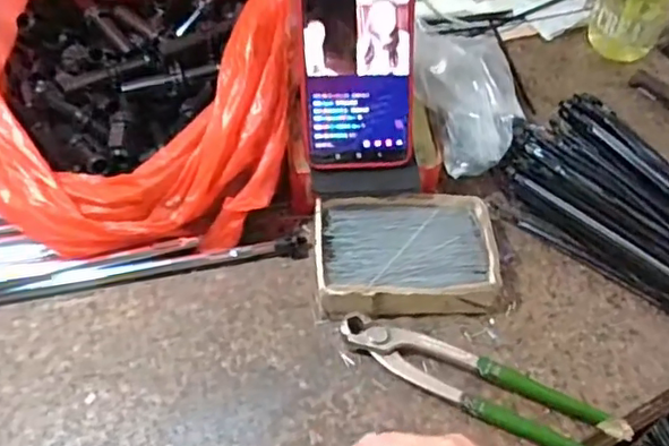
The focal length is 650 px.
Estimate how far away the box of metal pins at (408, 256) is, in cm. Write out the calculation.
Edges: (314, 260), (498, 253)
Real size ≈ 13.7 cm
Size in pixels = √((498 - 314)² + (260 - 253)²) = 184 px
Depth = focal length × real size / size in pixels = 650 × 13.7 / 184 = 48.4 cm
